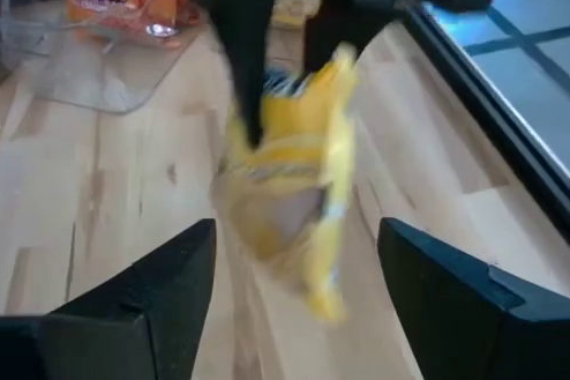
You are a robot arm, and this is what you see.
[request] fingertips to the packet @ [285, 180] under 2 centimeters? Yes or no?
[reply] no
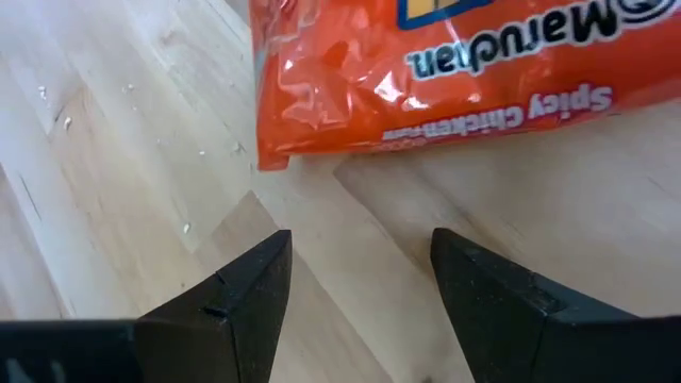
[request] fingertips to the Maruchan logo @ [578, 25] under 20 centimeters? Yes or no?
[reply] yes
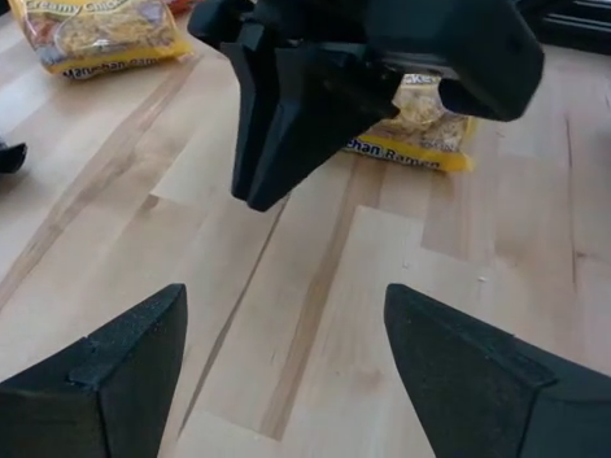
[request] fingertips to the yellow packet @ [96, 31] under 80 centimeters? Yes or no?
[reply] yes
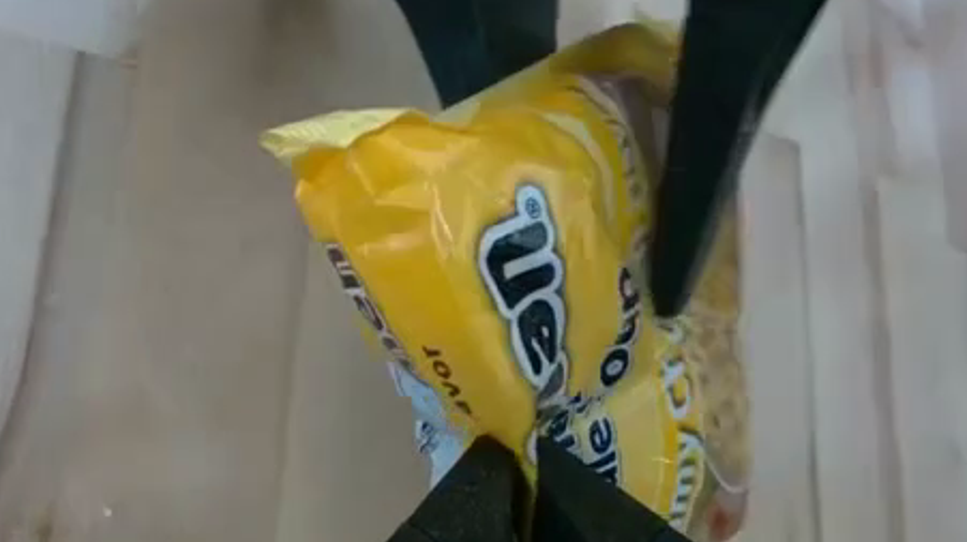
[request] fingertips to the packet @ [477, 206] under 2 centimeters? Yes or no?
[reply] no
